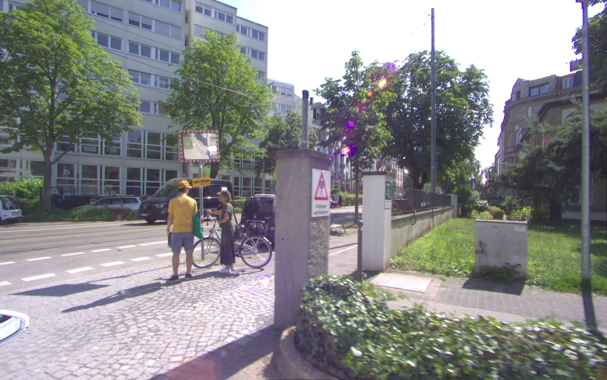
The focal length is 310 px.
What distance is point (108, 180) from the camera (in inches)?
1197

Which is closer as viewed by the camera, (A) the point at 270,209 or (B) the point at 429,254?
(B) the point at 429,254

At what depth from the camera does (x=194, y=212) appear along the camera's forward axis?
5763 mm

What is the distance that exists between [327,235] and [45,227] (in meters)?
16.3

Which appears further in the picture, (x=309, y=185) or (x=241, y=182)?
(x=241, y=182)

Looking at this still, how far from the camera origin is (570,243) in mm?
9959

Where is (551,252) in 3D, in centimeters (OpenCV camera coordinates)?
(612, 134, 768)

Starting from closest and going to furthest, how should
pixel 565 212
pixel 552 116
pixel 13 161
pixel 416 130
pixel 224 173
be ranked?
pixel 565 212 → pixel 552 116 → pixel 416 130 → pixel 13 161 → pixel 224 173

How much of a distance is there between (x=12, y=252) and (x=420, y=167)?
2523 cm

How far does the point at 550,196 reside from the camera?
14.9 metres

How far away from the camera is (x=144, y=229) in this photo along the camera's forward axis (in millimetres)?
13912

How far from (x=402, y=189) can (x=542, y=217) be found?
13.7m

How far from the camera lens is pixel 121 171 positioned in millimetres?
31036

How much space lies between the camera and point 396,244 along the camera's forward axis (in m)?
7.11

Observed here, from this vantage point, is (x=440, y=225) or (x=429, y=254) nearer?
(x=429, y=254)

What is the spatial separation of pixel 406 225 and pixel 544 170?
12.4m

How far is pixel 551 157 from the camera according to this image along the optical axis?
54.0 ft

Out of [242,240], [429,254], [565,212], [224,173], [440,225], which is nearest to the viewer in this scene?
[242,240]

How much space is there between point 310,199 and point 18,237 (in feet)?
40.3

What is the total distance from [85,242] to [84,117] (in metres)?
11.4

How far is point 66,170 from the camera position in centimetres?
3257

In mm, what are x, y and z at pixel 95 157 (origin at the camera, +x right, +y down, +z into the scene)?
(-20005, -3549, 29725)

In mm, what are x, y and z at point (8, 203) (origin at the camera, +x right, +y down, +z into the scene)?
(-14905, 371, 15646)
